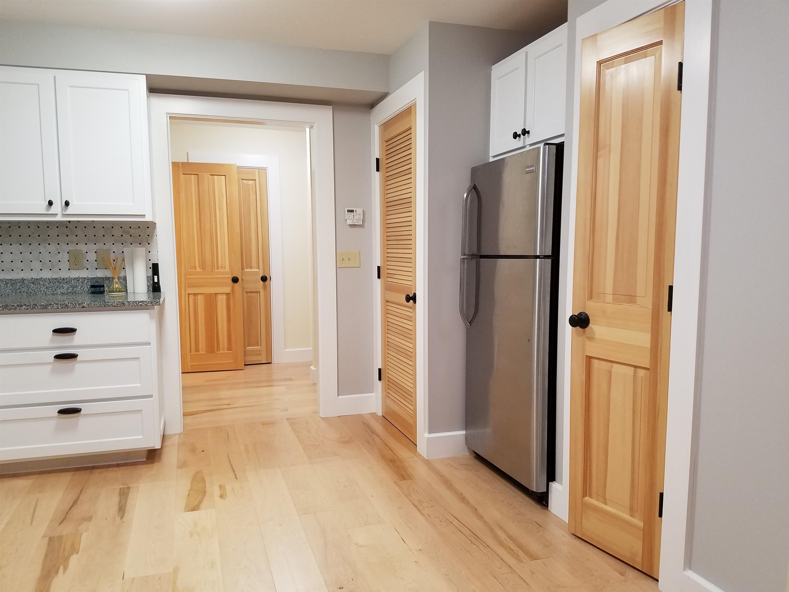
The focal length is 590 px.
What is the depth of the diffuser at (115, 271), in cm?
363.5
